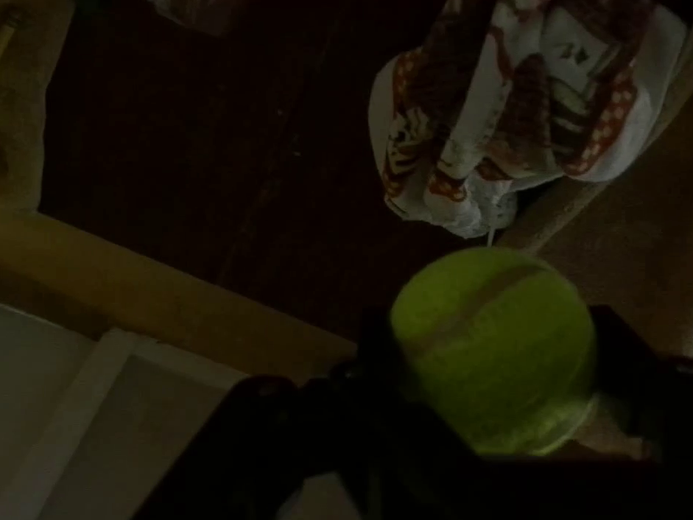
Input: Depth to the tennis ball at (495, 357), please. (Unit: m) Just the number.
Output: 0.134
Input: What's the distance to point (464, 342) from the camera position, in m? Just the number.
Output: 0.136
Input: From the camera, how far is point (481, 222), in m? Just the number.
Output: 0.447
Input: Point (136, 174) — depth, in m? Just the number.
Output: 0.520
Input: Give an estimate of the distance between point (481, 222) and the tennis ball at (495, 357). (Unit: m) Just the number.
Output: 0.327
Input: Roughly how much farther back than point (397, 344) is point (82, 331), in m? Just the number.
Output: 1.813
